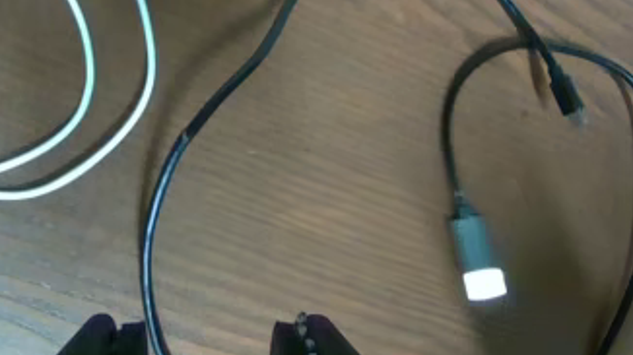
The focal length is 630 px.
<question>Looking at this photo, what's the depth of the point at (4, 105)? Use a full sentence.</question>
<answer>The distance between the lens and the point at (4, 105) is 8.7 in.</answer>
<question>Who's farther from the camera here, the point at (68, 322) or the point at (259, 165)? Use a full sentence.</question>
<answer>As for the point at (68, 322) and the point at (259, 165), the farther away is the point at (259, 165).</answer>
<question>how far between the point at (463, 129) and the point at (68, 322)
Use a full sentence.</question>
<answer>The straight-line distance between the point at (463, 129) and the point at (68, 322) is 8.1 in.</answer>
